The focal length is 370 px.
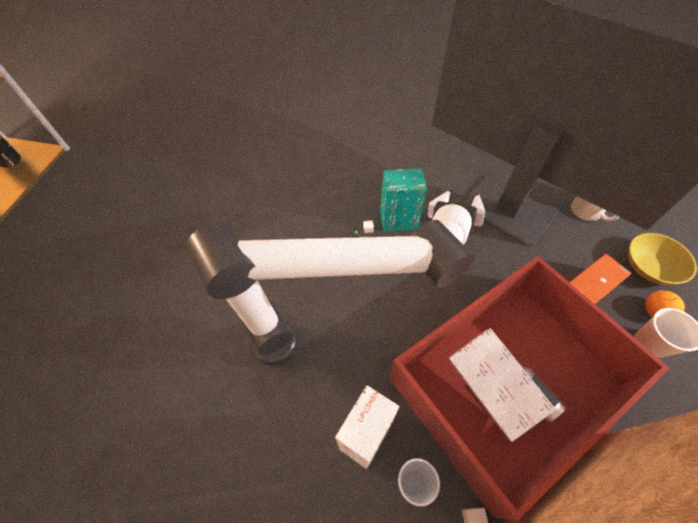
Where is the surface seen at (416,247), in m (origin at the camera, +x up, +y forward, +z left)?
(0.022, 0.567, -0.102)

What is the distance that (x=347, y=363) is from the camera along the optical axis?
2.684 ft

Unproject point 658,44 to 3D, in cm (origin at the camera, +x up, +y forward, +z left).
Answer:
(34.8, 60.2, -49.7)

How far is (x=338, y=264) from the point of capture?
0.544m

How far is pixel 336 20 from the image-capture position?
5.306 ft

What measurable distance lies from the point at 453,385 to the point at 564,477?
235 millimetres

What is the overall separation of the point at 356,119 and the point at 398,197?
1.620 feet

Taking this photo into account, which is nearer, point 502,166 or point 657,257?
point 657,257

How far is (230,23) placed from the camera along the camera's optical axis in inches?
63.97

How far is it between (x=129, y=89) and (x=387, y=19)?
3.548ft

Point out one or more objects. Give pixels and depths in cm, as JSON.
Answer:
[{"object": "cup", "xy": [672, 330], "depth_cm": 80.1}, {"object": "box", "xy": [600, 278], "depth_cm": 83.6}]

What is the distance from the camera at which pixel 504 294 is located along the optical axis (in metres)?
0.860

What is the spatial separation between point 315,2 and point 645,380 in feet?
6.137

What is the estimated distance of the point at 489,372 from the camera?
2.306 ft

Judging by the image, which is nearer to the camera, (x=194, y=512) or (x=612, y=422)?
(x=612, y=422)

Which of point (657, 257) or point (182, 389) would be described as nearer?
point (182, 389)

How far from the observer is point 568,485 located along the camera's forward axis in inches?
23.34

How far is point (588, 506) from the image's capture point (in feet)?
1.574
